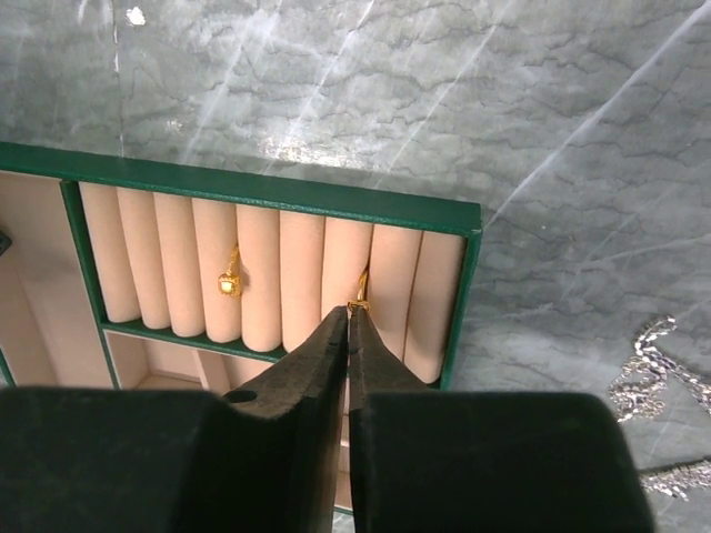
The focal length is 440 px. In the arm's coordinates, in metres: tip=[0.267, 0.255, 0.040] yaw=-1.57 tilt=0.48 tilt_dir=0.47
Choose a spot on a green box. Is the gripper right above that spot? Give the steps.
Green box: pixel (413, 211)
Going straight down, the gripper lands at: (357, 299)
Offset right in the picture ≈ 0.019 m
Offset up in the picture ≈ 0.035 m
Picture right, in the arm's axes = (cos(yaw), sin(yaw)) = (cos(-1.57), sin(-1.57)) = (0.001, -1.000)
Picture up, in the arm's axes = (-sin(yaw), cos(yaw)) = (1.000, 0.001)
Move = offset right · picture right + offset up · picture up = 0.019 · (0.001, -1.000) + 0.035 · (1.000, 0.001) = (0.035, -0.019) m
Goal = tip + move = (0.267, 0.255) + (0.035, -0.019) = (0.302, 0.236) m
Length of the move = √(0.035² + (-0.019)²) = 0.040 m
Lined up (within 0.02 m)? 0.040 ≥ 0.02, so no
